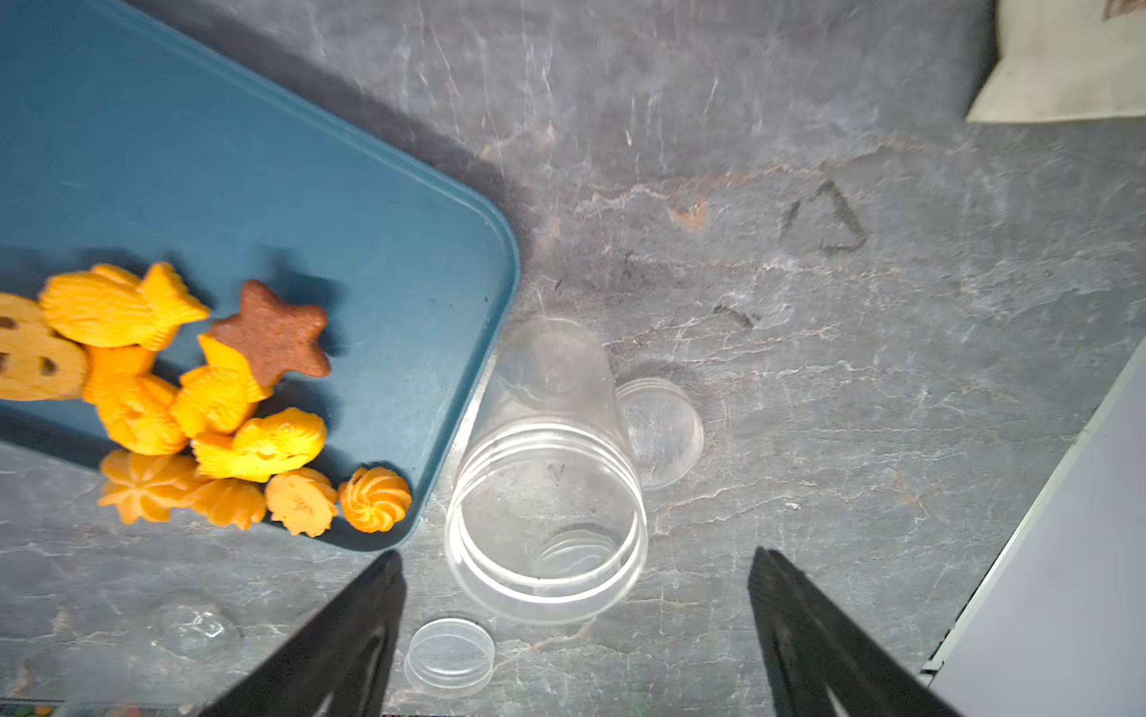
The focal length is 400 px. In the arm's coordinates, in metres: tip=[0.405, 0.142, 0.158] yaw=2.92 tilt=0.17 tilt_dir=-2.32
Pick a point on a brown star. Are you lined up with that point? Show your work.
Brown star: at (272, 332)
Going straight down, the gripper lands at: (557, 357)
Gap right in the image ≈ -0.142 m
Gap up in the image ≈ 0.022 m
Image right, in the arm's axes = (cos(yaw), sin(yaw)) = (cos(2.92), sin(2.92)) = (-0.976, 0.220)
Image up, in the arm's axes = (-sin(yaw), cos(yaw)) = (-0.220, -0.976)
Move = gap right × image right + gap up × image up = -0.142 × (-0.976, 0.220) + 0.022 × (-0.220, -0.976) = (0.134, -0.053) m
New position = tip + move = (0.405, 0.142) + (0.134, -0.053) = (0.539, 0.089) m
Length of the move = √(0.134² + (-0.053)²) = 0.144 m
Lined up (within 0.02 m)? 0.144 ≥ 0.02, so no
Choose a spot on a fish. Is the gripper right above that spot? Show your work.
Fish: at (109, 309)
Going straight down, the gripper lands at: (557, 357)
Gap right in the image ≈ -0.215 m
Gap up in the image ≈ 0.032 m
Image right, in the arm's axes = (cos(yaw), sin(yaw)) = (cos(2.92), sin(2.92)) = (-0.976, 0.220)
Image up, in the arm's axes = (-sin(yaw), cos(yaw)) = (-0.220, -0.976)
Move = gap right × image right + gap up × image up = -0.215 × (-0.976, 0.220) + 0.032 × (-0.220, -0.976) = (0.203, -0.079) m
New position = tip + move = (0.405, 0.142) + (0.203, -0.079) = (0.608, 0.063) m
Length of the move = √(0.203² + (-0.079)²) = 0.218 m
Lined up (within 0.02 m)? 0.218 ≥ 0.02, so no
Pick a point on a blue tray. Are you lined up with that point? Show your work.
Blue tray: at (169, 158)
Going straight down, the gripper lands at: (557, 357)
Gap right in the image ≈ -0.181 m
Gap up in the image ≈ 0.097 m
Image right, in the arm's axes = (cos(yaw), sin(yaw)) = (cos(2.92), sin(2.92)) = (-0.976, 0.220)
Image up, in the arm's axes = (-sin(yaw), cos(yaw)) = (-0.220, -0.976)
Move = gap right × image right + gap up × image up = -0.181 × (-0.976, 0.220) + 0.097 × (-0.220, -0.976) = (0.155, -0.134) m
New position = tip + move = (0.405, 0.142) + (0.155, -0.134) = (0.560, 0.008) m
Length of the move = √(0.155² + (-0.134)²) = 0.205 m
Lined up (within 0.02 m)? 0.205 ≥ 0.02, so no
